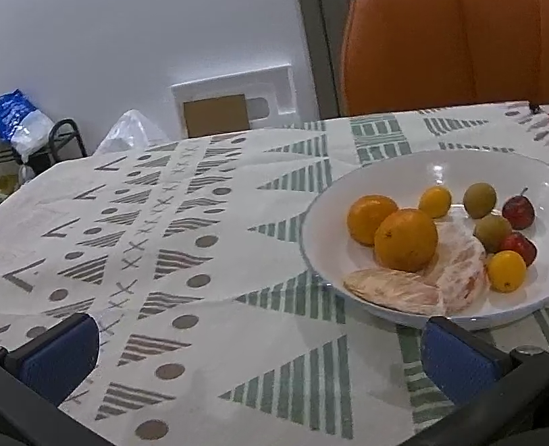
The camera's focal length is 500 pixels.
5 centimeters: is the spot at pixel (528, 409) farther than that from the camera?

Yes

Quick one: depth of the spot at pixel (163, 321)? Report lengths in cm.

34.1

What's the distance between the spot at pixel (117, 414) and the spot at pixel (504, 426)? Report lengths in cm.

25.1

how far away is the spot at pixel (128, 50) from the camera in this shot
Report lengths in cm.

179.8

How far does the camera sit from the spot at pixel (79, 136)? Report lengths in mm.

1991

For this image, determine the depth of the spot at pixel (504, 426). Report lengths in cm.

6.7

